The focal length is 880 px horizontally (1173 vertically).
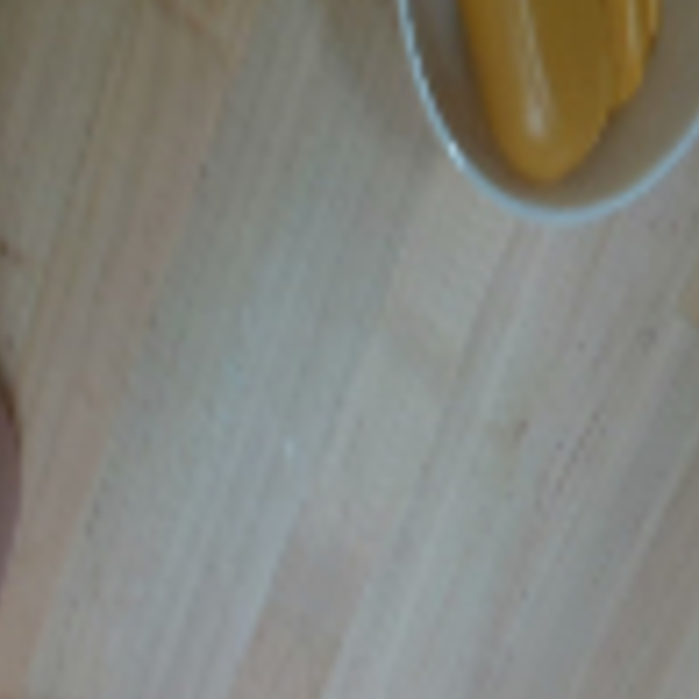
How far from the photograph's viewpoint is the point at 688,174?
311mm

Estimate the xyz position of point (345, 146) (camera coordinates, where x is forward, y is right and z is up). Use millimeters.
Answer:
(294, -1, 50)

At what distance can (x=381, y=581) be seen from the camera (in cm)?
32.9

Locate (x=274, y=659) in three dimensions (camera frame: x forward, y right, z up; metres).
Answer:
(0.330, -0.028, -0.088)

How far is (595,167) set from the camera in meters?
0.269

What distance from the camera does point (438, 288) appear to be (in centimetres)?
30.8

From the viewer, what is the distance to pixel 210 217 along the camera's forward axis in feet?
0.962

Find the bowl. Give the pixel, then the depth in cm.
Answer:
(438, 103), 25.8 cm

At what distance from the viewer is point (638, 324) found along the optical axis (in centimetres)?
32.0

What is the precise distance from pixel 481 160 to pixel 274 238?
7.6 centimetres

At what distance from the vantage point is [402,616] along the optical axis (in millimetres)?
333

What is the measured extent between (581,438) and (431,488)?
0.057 m

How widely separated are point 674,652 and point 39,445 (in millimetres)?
249

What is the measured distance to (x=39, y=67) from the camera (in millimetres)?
277

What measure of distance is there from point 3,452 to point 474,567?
17.0cm
